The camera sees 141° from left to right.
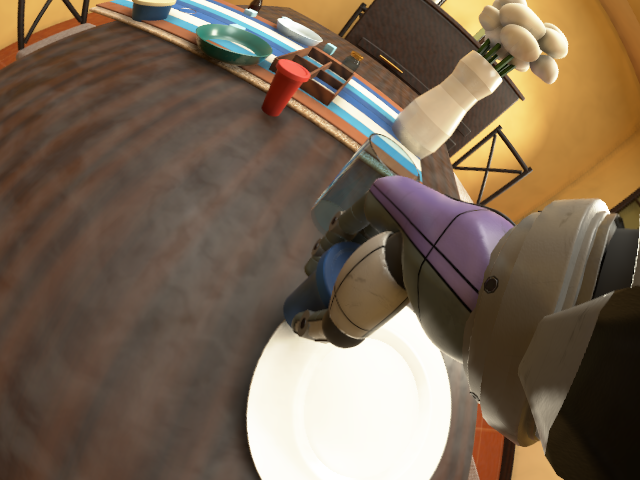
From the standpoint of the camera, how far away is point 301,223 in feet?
0.978

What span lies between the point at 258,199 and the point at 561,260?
278mm

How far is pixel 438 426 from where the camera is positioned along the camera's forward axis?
0.234 m

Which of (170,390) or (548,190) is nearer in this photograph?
(170,390)

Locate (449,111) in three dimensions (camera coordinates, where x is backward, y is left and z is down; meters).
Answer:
(-0.472, -0.283, -0.280)

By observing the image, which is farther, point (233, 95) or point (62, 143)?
point (233, 95)

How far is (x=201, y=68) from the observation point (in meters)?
0.348

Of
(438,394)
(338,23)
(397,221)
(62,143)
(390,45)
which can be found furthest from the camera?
(338,23)

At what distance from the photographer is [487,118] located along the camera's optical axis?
154.5 cm

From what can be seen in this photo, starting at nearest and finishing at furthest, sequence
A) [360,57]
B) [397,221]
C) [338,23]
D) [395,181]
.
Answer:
[397,221]
[395,181]
[360,57]
[338,23]

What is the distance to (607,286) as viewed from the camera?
0.024 metres

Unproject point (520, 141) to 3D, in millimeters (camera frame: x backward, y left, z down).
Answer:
(-2056, -2137, -1050)

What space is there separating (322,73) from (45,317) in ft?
2.057

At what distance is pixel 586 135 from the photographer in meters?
1.611

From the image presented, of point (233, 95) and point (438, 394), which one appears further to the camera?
point (233, 95)

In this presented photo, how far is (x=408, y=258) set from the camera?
76mm

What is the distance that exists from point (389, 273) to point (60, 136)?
0.348m

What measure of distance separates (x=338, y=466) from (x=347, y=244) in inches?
7.96

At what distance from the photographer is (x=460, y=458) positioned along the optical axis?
0.240 metres

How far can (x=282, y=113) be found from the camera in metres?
0.393

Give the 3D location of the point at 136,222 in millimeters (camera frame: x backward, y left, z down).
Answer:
(-193, 165, -16)

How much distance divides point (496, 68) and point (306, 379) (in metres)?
0.633

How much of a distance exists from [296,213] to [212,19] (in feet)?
1.945
